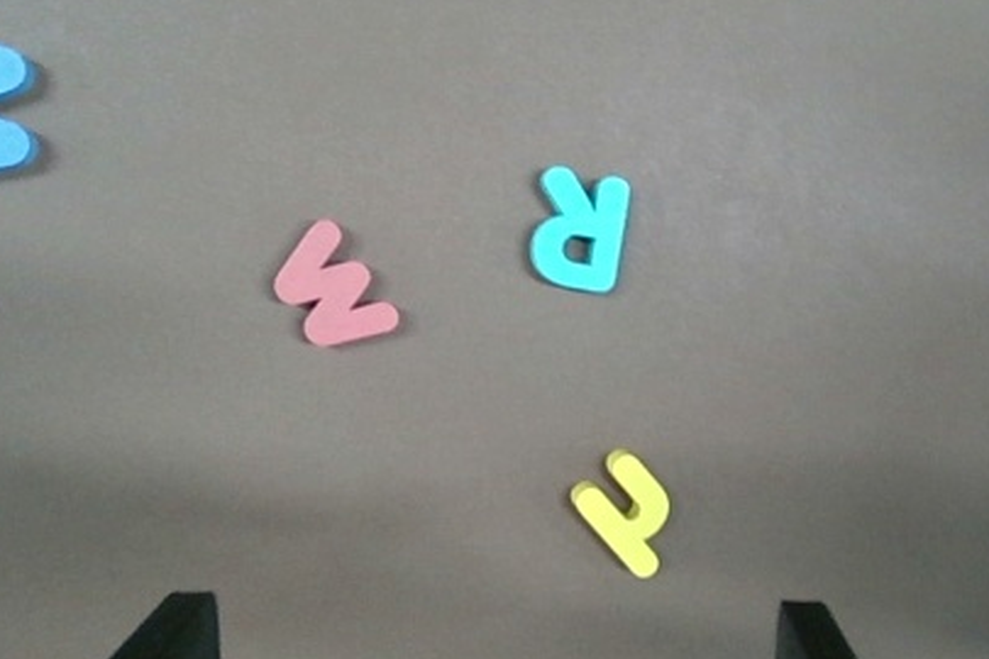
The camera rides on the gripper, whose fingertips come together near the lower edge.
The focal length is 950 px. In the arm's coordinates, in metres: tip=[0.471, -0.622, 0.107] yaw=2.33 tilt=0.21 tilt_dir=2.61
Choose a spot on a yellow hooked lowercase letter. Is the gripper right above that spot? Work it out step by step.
Yellow hooked lowercase letter: pixel (638, 530)
Spot straight below the gripper: (447, 491)
Error right in the picture ≈ 0.056 m
Error up in the picture ≈ -0.013 m
Picture right, in the arm's axes = (cos(yaw), sin(yaw)) = (cos(2.33), sin(2.33)) = (-0.688, 0.725)
Picture up, in the arm's axes = (-sin(yaw), cos(yaw)) = (-0.725, -0.688)
Move = error right · picture right + error up · picture up = 0.056 · (-0.688, 0.725) + (-0.013) · (-0.725, -0.688) = (-0.029, 0.050) m
New position = tip + move = (0.471, -0.622) + (-0.029, 0.050) = (0.442, -0.572) m
Distance to move = √((-0.029)² + 0.050²) = 0.058 m
Lined up (within 0.02 m)? 0.058 ≥ 0.02, so no
